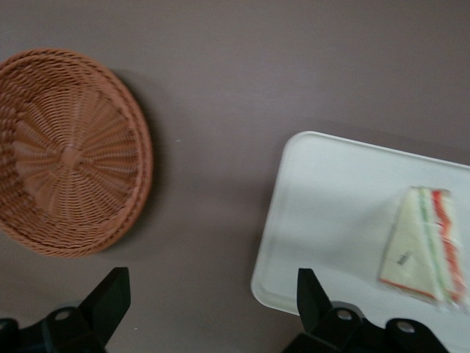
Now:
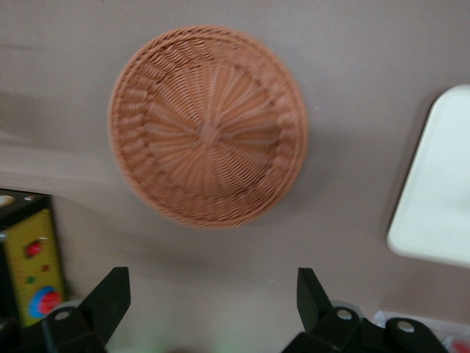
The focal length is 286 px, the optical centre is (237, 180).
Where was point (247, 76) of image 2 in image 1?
[110, 104]
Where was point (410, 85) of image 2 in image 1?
[264, 126]
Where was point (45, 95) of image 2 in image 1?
out of view
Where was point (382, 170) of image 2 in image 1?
[243, 211]
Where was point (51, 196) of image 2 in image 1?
out of view
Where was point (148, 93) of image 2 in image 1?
[17, 110]
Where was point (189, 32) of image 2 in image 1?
[44, 53]
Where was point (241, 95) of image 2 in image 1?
[103, 121]
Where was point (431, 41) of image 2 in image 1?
[280, 87]
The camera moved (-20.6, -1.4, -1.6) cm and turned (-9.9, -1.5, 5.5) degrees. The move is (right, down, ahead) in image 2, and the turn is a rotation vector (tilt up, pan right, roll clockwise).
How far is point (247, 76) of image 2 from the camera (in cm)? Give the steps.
Same point in image 1: (110, 104)
Lens distortion: small
Corrected for the turn = (110, 104) rotated by (9.9, 1.5, -5.5) degrees = (102, 63)
Shift in x = 102 − 247 = -145 px
Pixels from centre = 102 − 237 = -135 px
Depth = (focal length × move right − pixels from centre × move ahead) / shift = (286 × (-20.6) − (-135) × (-1.6)) / (-145) = (-5891.6 − 216) / (-145) = -6107.6 / (-145) = 42.1 cm
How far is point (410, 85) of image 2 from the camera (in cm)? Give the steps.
Same point in image 1: (264, 126)
Lens distortion: small
Corrected for the turn = (264, 126) rotated by (9.9, 1.5, -5.5) degrees = (265, 69)
Shift in x = 265 − 410 = -145 px
Pixels from centre = 265 − 237 = 28 px
Depth = (focal length × move right − pixels from centre × move ahead) / shift = (286 × (-20.6) − 28 × (-1.6)) / (-145) = (-5891.6 − (-44.8)) / (-145) = -5846.8 / (-145) = 40.3 cm
